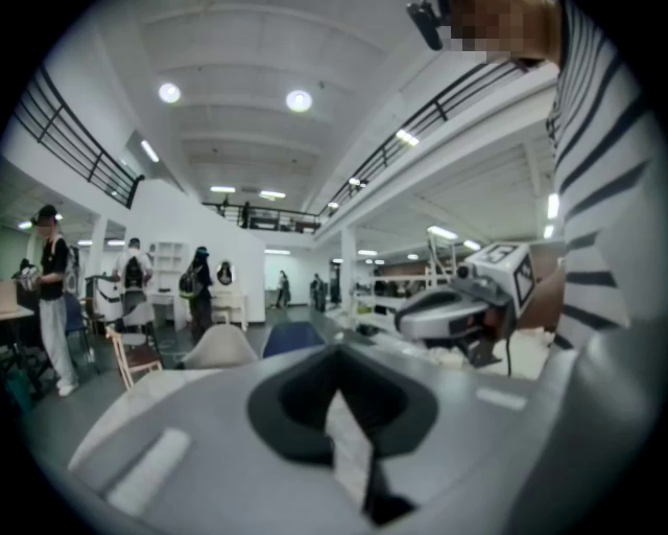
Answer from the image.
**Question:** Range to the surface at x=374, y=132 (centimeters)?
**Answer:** 304.4 centimeters

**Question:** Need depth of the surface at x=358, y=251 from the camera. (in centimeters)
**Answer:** 520.6 centimeters

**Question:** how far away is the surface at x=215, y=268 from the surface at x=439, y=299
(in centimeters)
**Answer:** 402.9 centimeters

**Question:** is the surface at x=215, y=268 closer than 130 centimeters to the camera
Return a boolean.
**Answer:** false

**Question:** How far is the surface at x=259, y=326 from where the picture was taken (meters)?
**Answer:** 3.223 meters

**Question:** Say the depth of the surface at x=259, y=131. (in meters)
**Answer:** 3.422 meters

